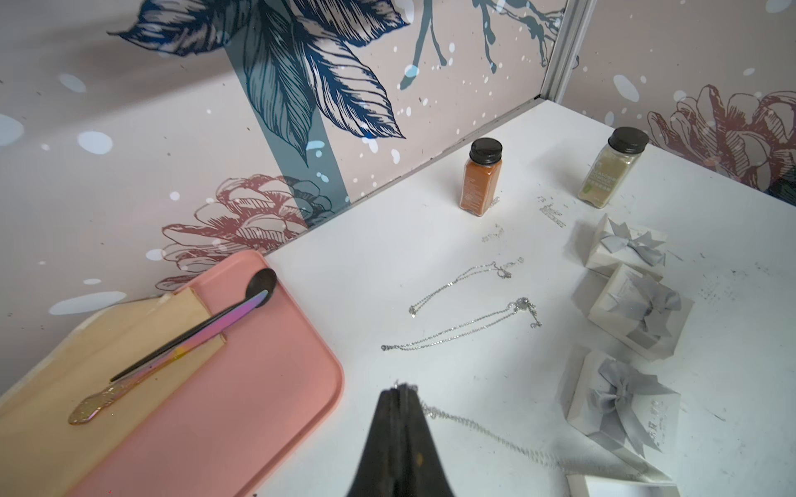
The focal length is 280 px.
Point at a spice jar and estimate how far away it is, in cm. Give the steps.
Pixel: (480, 176)
Opposite edges: (471, 213), (490, 138)
Size in the image = √((490 - 471)² + (213 - 138)²) = 77 px
True size ≈ 10.9 cm
Depth = focal length × true size / size in the image = 280 × 10.9 / 77 = 39.6 cm
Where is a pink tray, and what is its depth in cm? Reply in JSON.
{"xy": [241, 365], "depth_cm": 33.1}
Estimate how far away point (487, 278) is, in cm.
38.2
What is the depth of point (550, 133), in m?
0.569
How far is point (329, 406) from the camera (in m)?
0.297
